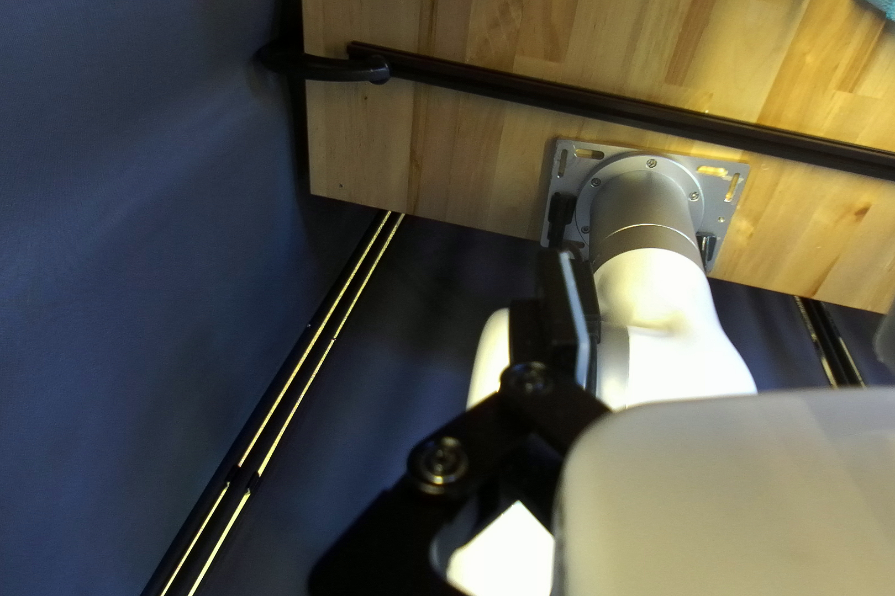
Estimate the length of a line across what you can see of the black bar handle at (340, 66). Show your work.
True span ≈ 11.9 cm
Edges: (256, 54), (391, 74)
Apparent span = √((391 - 256)² + (74 - 54)²) = 136 px
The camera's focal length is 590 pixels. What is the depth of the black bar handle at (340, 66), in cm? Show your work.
Depth = focal length × true span / apparent span = 590 × 11.9 / 136 = 51.6 cm
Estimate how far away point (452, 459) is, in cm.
9.3
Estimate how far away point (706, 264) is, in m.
0.590
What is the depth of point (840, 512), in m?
0.064
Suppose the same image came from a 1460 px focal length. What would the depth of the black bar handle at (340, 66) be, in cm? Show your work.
Depth = focal length × true span / apparent span = 1460 × 11.9 / 136 = 127.8 cm
